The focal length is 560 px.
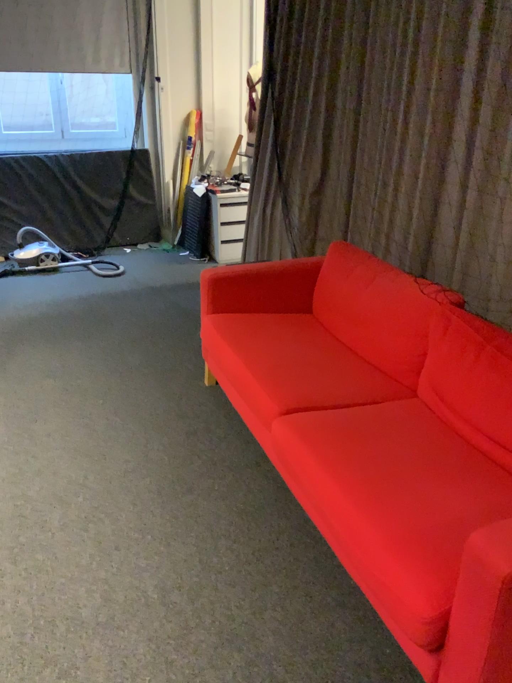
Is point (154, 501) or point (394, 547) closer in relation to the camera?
point (394, 547)

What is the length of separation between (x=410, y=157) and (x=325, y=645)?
2.22 m

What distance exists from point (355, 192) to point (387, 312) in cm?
119

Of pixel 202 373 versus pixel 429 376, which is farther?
pixel 202 373

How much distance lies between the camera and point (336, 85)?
3.28 metres

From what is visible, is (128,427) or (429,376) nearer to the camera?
(429,376)

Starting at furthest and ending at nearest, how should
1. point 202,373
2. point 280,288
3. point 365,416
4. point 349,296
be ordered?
point 202,373 > point 280,288 > point 349,296 > point 365,416

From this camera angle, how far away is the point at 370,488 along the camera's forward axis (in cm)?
161

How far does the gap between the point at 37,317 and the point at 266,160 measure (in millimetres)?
1923

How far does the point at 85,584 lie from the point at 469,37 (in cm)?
255

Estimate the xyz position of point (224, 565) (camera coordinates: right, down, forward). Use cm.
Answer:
(-10, 77, 188)

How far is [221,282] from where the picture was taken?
2.74m

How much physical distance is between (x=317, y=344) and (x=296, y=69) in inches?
78.5

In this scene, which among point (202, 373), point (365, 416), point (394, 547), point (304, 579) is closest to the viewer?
point (394, 547)

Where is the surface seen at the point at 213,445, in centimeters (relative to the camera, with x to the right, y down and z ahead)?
(-18, 49, 250)

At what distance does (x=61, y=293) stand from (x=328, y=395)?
284cm

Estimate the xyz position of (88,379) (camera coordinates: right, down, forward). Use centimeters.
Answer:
(-90, 24, 304)

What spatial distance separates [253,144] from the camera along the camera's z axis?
4078 millimetres

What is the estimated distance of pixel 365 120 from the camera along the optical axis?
3105 millimetres

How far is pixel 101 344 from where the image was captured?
136 inches

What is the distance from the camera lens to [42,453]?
7.95 feet

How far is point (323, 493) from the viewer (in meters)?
1.63

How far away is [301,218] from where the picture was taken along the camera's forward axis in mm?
3654
